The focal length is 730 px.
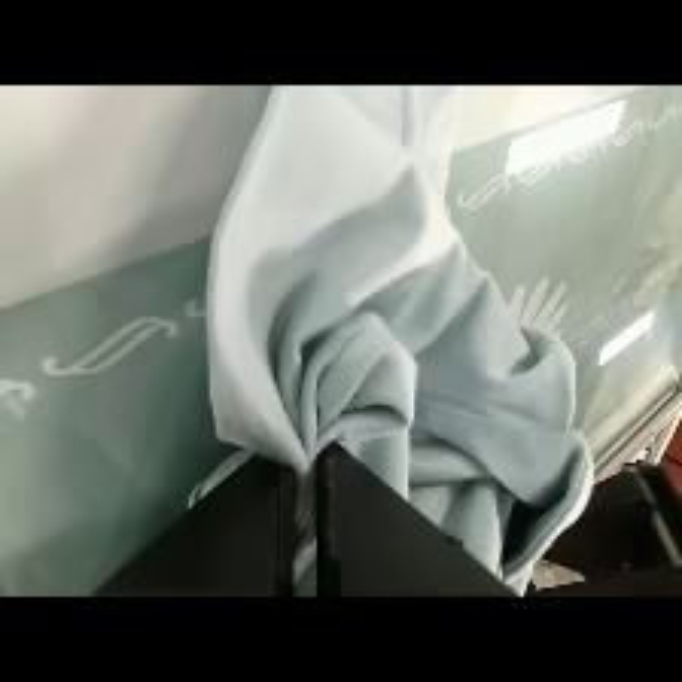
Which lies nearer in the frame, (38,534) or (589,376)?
(38,534)

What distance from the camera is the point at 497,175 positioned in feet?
0.825

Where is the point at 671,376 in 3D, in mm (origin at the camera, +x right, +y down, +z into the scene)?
(304, 20, 630)

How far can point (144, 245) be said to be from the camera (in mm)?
156

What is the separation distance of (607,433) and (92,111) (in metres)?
0.517

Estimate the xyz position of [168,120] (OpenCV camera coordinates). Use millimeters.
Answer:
(-30, -47, 146)

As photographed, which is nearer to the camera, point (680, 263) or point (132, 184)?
point (132, 184)

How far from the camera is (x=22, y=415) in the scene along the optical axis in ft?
0.506

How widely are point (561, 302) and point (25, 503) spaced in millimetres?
270

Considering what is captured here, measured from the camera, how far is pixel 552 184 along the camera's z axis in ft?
0.938

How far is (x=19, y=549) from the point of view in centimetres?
17.1

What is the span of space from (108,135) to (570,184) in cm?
21.6

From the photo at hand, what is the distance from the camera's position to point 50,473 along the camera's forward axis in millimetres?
167

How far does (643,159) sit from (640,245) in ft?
0.231

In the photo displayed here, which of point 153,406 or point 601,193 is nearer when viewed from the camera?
point 153,406

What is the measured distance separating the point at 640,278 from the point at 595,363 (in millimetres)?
57

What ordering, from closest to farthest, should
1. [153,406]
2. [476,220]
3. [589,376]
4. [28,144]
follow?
1. [28,144]
2. [153,406]
3. [476,220]
4. [589,376]

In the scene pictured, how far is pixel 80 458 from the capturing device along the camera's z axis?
171 mm

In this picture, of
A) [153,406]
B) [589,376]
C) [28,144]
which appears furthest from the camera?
[589,376]

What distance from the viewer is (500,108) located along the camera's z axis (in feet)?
0.762

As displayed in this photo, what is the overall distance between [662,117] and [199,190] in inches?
10.24

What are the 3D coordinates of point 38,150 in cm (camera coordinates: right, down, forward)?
(-4.9, -3.6, 12.9)

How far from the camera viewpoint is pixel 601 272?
37.4 centimetres
